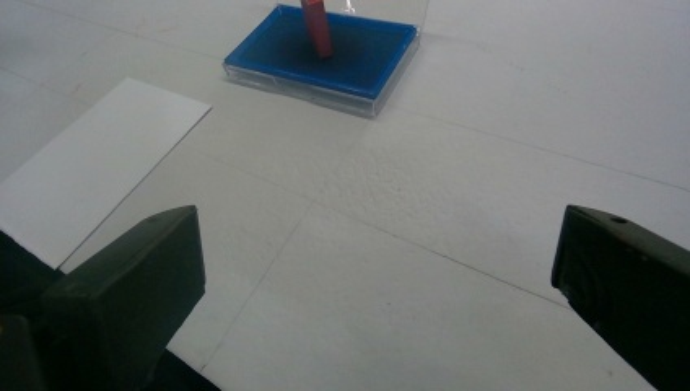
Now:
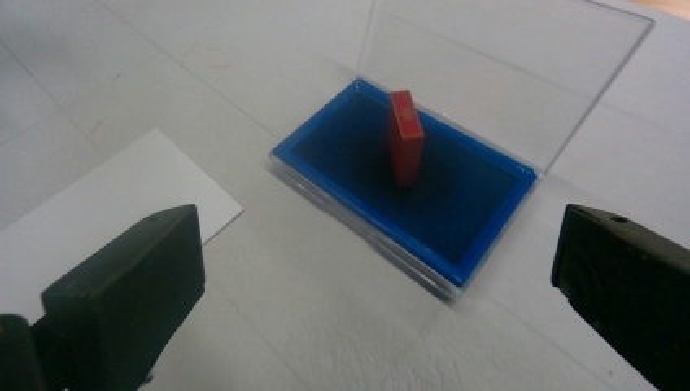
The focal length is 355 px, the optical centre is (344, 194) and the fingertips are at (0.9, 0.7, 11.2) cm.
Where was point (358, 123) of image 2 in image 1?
[285, 30]
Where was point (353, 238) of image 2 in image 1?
[297, 102]
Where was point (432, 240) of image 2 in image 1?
[350, 80]
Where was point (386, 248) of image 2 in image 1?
[322, 100]
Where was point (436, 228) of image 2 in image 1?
[352, 73]
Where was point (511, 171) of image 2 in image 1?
[397, 30]
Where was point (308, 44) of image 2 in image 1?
out of view
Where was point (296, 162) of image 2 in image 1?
[245, 64]
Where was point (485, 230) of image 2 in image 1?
[386, 66]
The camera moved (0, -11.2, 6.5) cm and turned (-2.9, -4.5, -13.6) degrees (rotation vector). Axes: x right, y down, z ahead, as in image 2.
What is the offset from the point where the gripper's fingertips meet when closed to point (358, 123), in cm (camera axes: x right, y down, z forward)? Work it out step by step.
Same point in image 1: (285, 30)
Lens distortion: small
With the camera's turn undone = (285, 30) rotated by (2.9, 4.5, 13.6) degrees = (355, 3)
Shift in y = 3 - 123 = -120 px
Pixels from centre = 3 - 194 = -191 px
Depth = (focal length × move down - pixels from centre × move ahead) / shift = (355 × (-11.2) - (-191) × 6.5) / (-120) = (-3976 - (-1241.5)) / (-120) = -2734.5 / (-120) = 22.8 cm
Right of the camera = (x - centre x) × depth / focal length = (358 - 344) × 22.8 / 355 = 0.9 cm
Down from the camera = (y - centre y) × depth / focal length = (123 - 194) × 22.8 / 355 = -4.6 cm
From the fingertips = (right, down, depth) - fingertips = (0.9, -4.6, 22.8) - (0.9, 0.7, 11.2) = (0.0, -5.3, 11.6) cm
Would the fingertips close on that exact spot? no
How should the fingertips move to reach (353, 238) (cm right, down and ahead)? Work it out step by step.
Same point in image 1: (297, 102)
Lens distortion: small
With the camera's turn undone = (297, 102) rotated by (2.9, 4.5, 13.6) degrees = (350, 78)
Shift in y = 78 - 238 = -160 px
Pixels from centre = 78 - 194 = -116 px
Depth = (focal length × move down - pixels from centre × move ahead) / shift = (355 × (-11.2) - (-116) × 6.5) / (-160) = (-3976 - (-754)) / (-160) = -3222 / (-160) = 20.1 cm
Right of the camera = (x - centre x) × depth / focal length = (353 - 344) × 20.1 / 355 = 0.5 cm
Down from the camera = (y - centre y) × depth / focal length = (238 - 194) × 20.1 / 355 = 2.5 cm
From the fingertips = (right, down, depth) - fingertips = (0.5, 2.5, 20.1) - (0.9, 0.7, 11.2) = (-0.4, 1.8, 8.9) cm
Would the fingertips close on that exact spot? no
